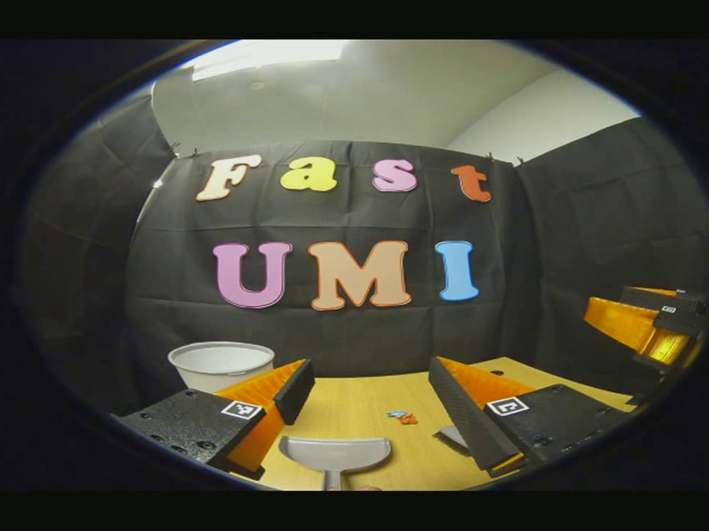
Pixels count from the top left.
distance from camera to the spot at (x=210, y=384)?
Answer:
32.3 cm.
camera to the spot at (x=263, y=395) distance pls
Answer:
9.1 cm.
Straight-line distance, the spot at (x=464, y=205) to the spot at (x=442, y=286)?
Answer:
41.2 cm.
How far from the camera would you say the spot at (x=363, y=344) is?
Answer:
84.2 cm.
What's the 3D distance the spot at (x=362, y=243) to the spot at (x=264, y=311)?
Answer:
47.0 cm.
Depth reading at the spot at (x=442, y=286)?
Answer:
87.1 cm.
